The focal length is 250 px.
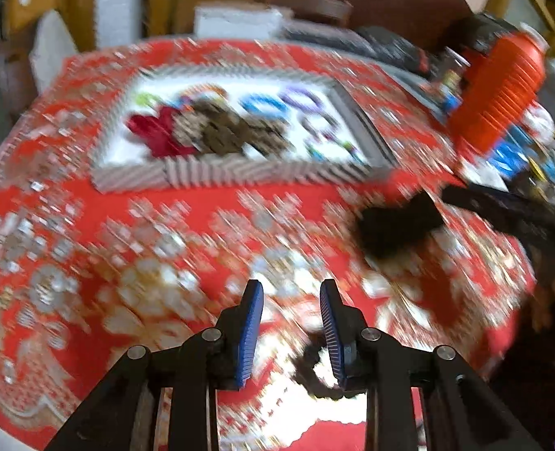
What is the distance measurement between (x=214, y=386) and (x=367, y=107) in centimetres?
48.1

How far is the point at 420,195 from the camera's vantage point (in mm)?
255

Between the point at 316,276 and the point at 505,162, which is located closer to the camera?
the point at 316,276

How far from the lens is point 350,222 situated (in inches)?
9.70

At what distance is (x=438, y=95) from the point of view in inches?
21.92

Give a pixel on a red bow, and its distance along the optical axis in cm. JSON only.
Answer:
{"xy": [158, 131], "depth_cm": 23.7}

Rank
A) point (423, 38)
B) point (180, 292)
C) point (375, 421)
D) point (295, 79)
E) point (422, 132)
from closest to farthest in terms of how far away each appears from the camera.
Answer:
1. point (375, 421)
2. point (180, 292)
3. point (295, 79)
4. point (422, 132)
5. point (423, 38)

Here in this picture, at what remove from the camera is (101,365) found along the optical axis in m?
0.129

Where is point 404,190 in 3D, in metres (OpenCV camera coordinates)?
(0.164, -0.045, 0.295)

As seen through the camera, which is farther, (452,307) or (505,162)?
(505,162)

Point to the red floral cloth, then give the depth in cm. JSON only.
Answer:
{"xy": [149, 242], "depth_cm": 19.4}

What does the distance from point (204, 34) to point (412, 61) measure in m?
0.813

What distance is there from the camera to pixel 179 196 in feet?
0.739

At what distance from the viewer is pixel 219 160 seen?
209 mm

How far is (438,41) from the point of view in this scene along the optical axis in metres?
0.949

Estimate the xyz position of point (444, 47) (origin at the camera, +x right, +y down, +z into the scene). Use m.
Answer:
(0.986, -1.078, 0.970)

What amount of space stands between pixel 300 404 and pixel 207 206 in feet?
0.601

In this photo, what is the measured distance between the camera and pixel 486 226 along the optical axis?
0.989 ft

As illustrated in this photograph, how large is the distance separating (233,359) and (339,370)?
34 mm
